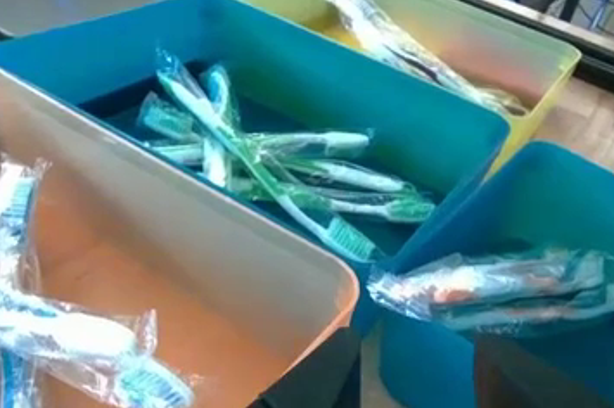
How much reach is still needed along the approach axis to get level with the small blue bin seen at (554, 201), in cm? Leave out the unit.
25
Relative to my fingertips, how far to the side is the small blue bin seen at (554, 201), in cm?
right 11
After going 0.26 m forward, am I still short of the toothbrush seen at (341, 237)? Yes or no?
no
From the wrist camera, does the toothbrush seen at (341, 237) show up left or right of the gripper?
left
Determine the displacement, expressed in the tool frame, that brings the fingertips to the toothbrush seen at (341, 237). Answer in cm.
left 3; down 4; forward 21
